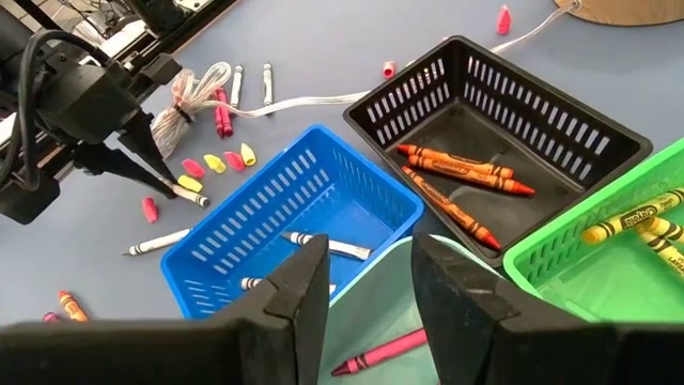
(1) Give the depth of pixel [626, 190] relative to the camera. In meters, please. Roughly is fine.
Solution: 0.18 m
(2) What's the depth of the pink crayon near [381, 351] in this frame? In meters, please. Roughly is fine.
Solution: 0.21 m
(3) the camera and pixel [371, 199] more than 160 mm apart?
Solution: yes
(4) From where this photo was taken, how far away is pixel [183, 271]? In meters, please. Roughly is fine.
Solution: 0.25 m
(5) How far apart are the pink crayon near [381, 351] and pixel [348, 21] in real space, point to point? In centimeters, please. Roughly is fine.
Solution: 36 cm
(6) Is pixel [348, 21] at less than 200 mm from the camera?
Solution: no
